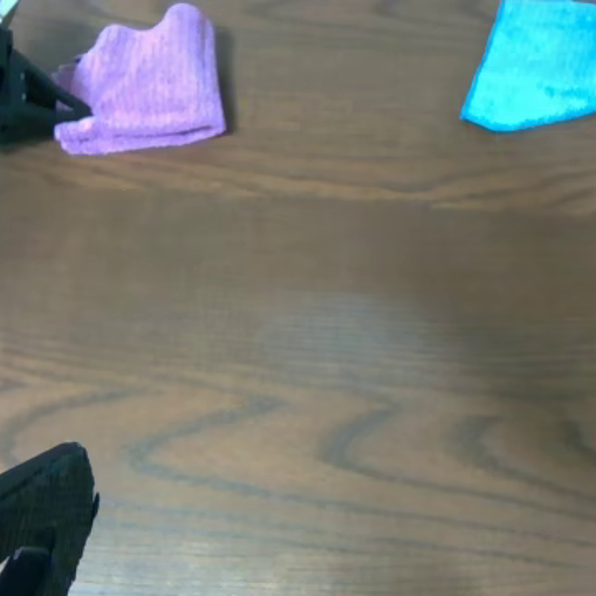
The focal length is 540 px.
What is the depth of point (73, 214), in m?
0.46
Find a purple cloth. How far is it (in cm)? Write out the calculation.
Location: (144, 75)
Edge pixels: (64, 88), (215, 70)
Size in the image = sqrt((215 - 64)^2 + (88 - 70)^2) = 152 px
Actual size: about 13.8 cm
Distance from the camera = focal length * actual size / size in the image = 540 * 13.8 / 152 = 49.0 cm
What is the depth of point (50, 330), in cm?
41.4
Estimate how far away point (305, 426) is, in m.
0.39
